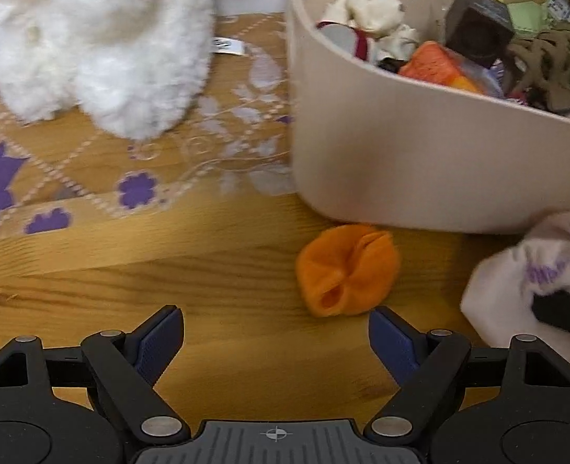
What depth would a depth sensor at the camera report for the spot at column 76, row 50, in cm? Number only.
19.7
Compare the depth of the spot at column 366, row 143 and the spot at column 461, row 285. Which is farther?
spot at column 461, row 285
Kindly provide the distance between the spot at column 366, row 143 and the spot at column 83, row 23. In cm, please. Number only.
17.6
